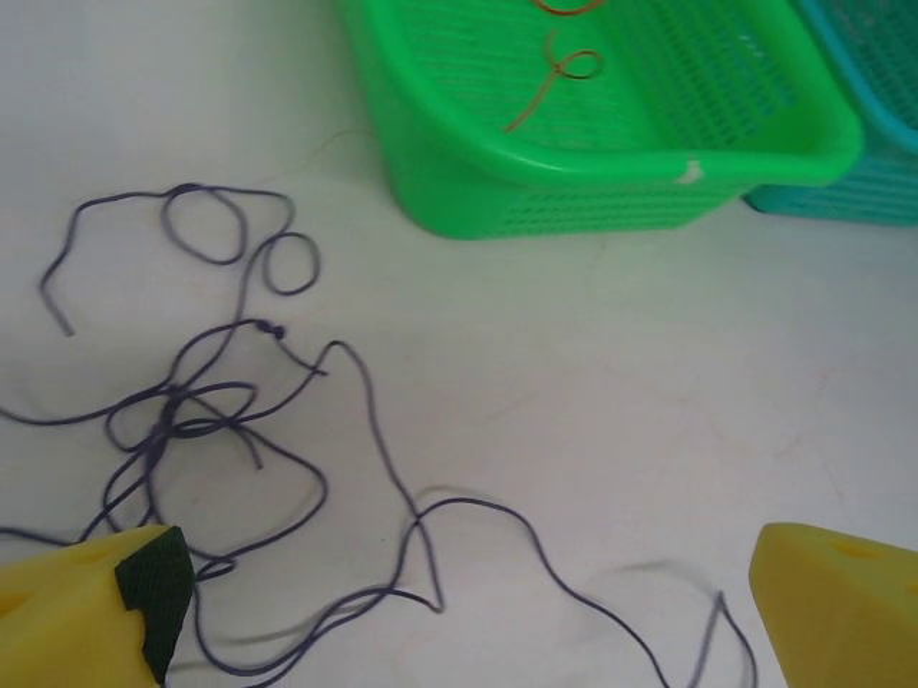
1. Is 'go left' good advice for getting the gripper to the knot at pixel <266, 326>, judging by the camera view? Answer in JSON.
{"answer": "yes"}
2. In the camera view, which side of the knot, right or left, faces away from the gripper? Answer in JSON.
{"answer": "left"}
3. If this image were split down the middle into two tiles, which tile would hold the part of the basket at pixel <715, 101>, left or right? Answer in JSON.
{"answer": "right"}
